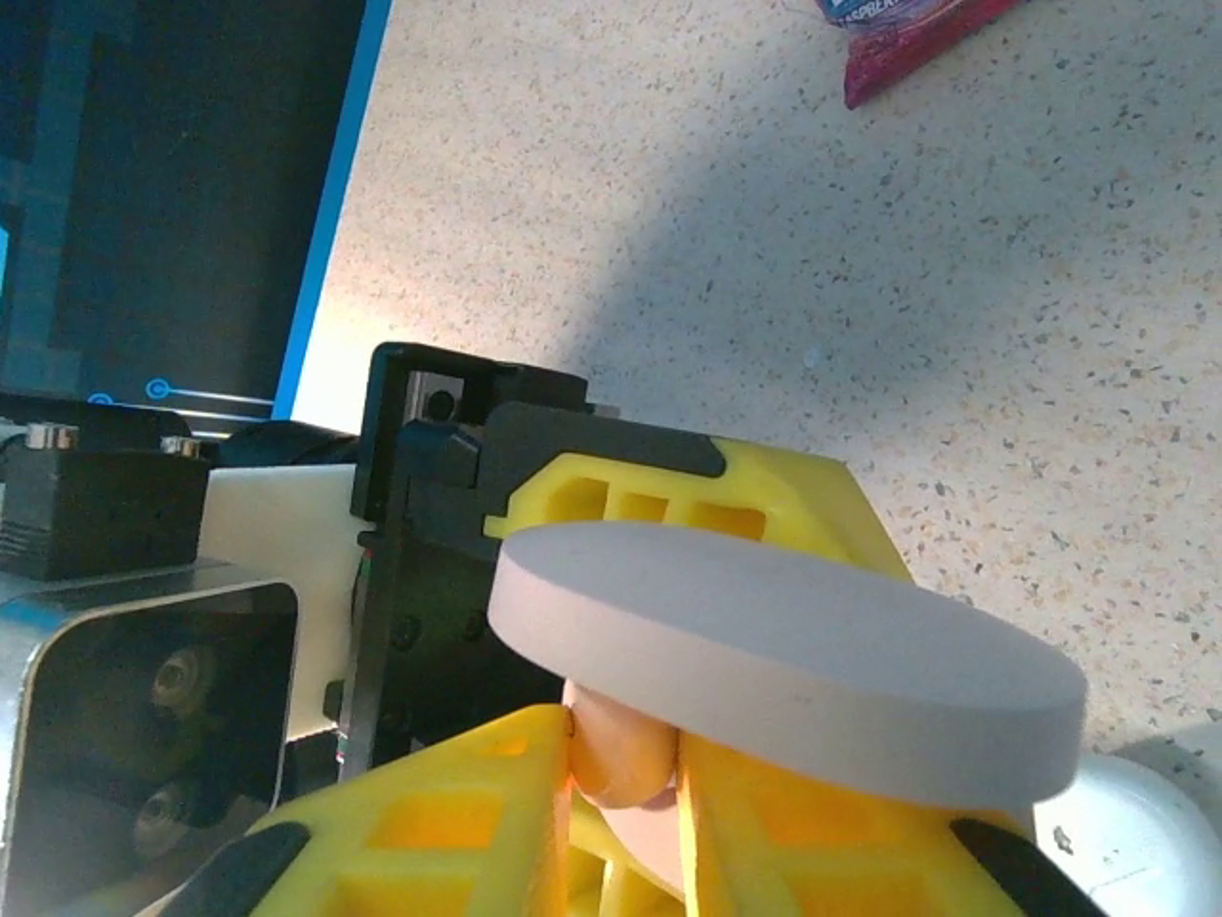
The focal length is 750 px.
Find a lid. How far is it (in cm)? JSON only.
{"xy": [783, 660], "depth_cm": 5.7}
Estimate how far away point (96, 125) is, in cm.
53.3
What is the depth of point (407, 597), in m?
0.132
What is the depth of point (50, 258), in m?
0.546
